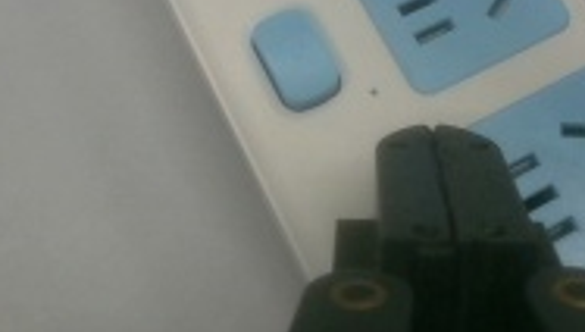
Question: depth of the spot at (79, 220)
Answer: About 0.146 m from the camera.

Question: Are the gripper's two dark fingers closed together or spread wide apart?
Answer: They are closed together, with only a thin gap between them.

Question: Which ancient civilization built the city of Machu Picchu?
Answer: The Inca civilization built Machu Picchu.

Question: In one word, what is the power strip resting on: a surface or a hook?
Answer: Surface

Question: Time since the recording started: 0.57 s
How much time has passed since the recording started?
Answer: 0.57 seconds

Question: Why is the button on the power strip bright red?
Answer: The button isn't red; it's light blue.

